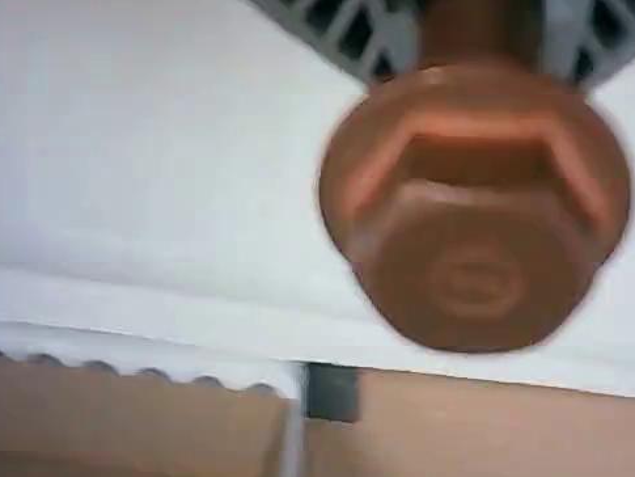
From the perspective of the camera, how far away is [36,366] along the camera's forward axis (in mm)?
279

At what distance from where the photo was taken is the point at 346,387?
11.43 inches

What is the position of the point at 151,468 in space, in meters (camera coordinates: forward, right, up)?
(0.275, -0.075, -0.103)

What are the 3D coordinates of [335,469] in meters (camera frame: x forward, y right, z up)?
(0.284, 0.009, -0.108)

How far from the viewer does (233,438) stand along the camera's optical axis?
280mm

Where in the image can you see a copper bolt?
[474,214]

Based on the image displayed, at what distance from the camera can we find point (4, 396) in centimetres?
27.6

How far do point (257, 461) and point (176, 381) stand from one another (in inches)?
2.06

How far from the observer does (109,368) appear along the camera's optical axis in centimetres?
28.1

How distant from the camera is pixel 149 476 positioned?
0.274 m

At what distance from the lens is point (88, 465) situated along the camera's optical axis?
0.273m

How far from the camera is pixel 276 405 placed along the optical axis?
284 millimetres
